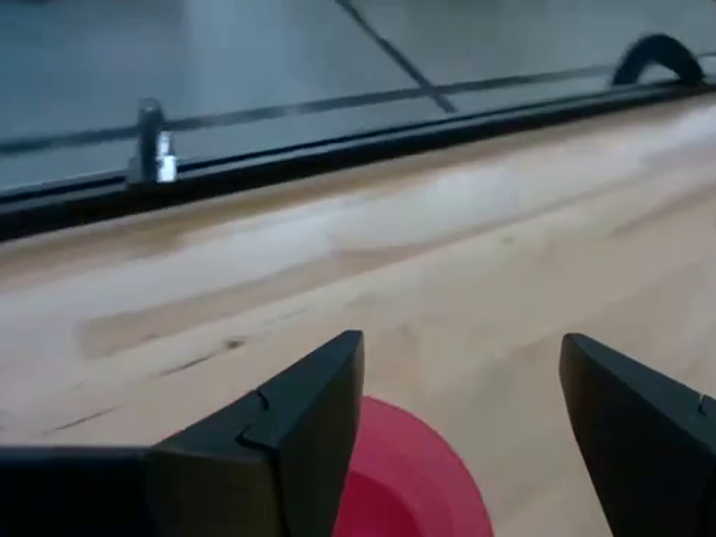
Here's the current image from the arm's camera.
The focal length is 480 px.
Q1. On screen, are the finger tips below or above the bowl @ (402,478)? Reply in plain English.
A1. In the image, the finger tips are above the bowl @ (402,478).

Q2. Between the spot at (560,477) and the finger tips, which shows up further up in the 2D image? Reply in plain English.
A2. In the 2D image, the finger tips appear further up.

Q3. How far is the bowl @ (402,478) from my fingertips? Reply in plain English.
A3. About 5.6in from the bowl @ (402,478).

